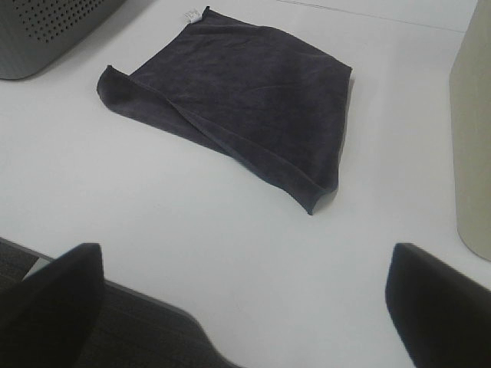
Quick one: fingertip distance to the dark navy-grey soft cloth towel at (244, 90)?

43.6 centimetres.

